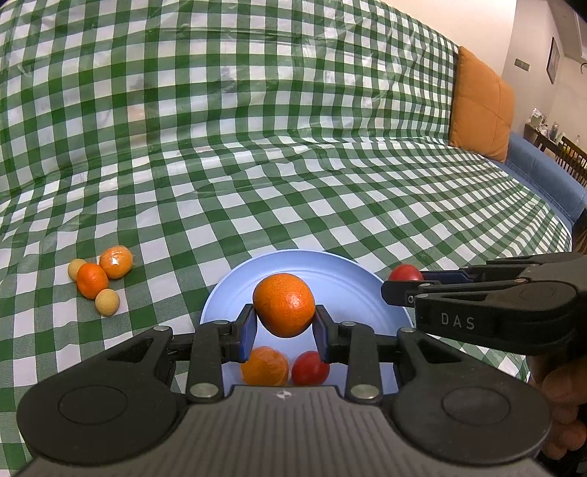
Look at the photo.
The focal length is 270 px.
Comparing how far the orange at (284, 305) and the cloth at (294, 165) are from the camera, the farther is the cloth.
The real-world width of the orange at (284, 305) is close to 1.2 inches.
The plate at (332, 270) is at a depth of 11.9 inches.
